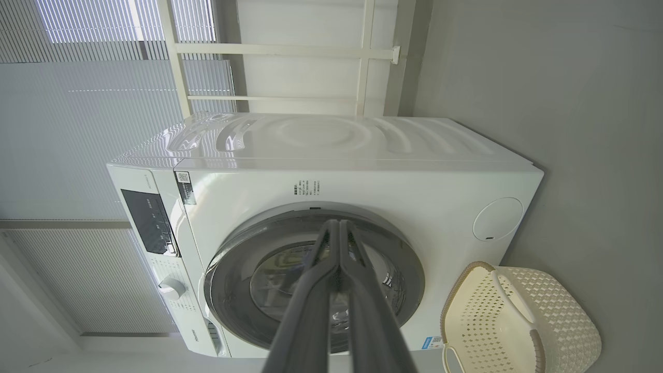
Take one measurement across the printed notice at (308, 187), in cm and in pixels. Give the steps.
True size ≈ 4.7 cm
Edges: (293, 187), (320, 187)
Apparent size = 320 - 293 = 27 px
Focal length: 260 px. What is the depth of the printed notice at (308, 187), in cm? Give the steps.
Depth = focal length × true size / apparent size = 260 × 4.7 / 27 = 45.3 cm
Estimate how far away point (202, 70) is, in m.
1.047
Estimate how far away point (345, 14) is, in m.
1.004
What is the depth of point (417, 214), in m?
0.489
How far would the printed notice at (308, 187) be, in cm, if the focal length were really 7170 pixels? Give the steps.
Depth = focal length × true size / apparent size = 7170 × 4.7 / 27 = 1248.1 cm
